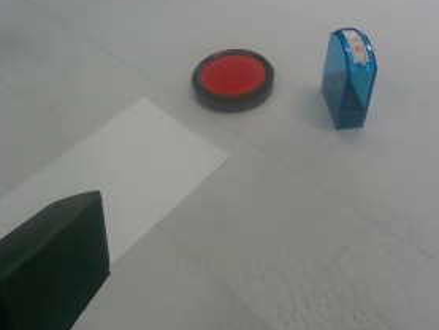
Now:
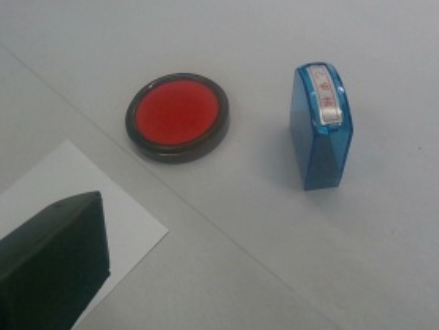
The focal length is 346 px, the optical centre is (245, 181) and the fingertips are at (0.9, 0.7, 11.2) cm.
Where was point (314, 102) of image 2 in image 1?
[349, 52]
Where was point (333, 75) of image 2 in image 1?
[362, 36]
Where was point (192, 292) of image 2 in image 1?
[252, 196]
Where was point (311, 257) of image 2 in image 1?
[344, 173]
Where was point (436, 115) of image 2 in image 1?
[437, 80]
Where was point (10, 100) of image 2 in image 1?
[92, 71]
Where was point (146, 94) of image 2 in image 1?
[209, 62]
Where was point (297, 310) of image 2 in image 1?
[336, 206]
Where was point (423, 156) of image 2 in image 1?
[429, 107]
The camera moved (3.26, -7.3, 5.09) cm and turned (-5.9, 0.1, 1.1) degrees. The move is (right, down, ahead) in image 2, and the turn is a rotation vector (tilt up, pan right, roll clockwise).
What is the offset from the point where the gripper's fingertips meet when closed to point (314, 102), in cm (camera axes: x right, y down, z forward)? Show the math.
Same point in image 1: (349, 52)
Lens distortion: small
Without the rotation = (349, 52) rotated by (5.9, -0.1, -1.1) degrees = (350, 8)
Disparity in y = 8 - 102 = -94 px
Pixels from centre = 8 - 181 = -173 px
Depth = (focal length * move down - pixels from centre * move ahead) / disparity = (346 * (-7.3) - (-173) * 5.09) / (-94) = (-2525.8 - (-880.57)) / (-94) = -1645.23 / (-94) = 17.5 cm
Right of the camera = (x - centre x) * depth / focal length = (314 - 245) * 17.5 / 346 = 3.5 cm
Down from the camera = (y - centre y) * depth / focal length = (102 - 181) * 17.5 / 346 = -4.0 cm
From the fingertips = (right, down, depth) - fingertips = (3.5, -4.0, 17.5) - (0.9, 0.7, 11.2) = (2.6, -4.7, 6.3) cm
Would the fingertips close on that exact spot? no
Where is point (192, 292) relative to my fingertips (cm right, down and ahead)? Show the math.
Same point in image 1: (252, 196)
Lens distortion: small
Without the rotation = (252, 196) rotated by (5.9, -0.1, -1.1) degrees = (251, 160)
Disparity in y = 160 - 292 = -132 px
Pixels from centre = 160 - 181 = -21 px
Depth = (focal length * move down - pixels from centre * move ahead) / disparity = (346 * (-7.3) - (-21) * 5.09) / (-132) = (-2525.8 - (-106.89)) / (-132) = -2418.91 / (-132) = 18.3 cm
Right of the camera = (x - centre x) * depth / focal length = (192 - 245) * 18.3 / 346 = -2.8 cm
Down from the camera = (y - centre y) * depth / focal length = (292 - 181) * 18.3 / 346 = 5.9 cm
From the fingertips = (right, down, depth) - fingertips = (-2.8, 5.9, 18.3) - (0.9, 0.7, 11.2) = (-3.7, 5.2, 7.1) cm
Would the fingertips close on that exact spot? no
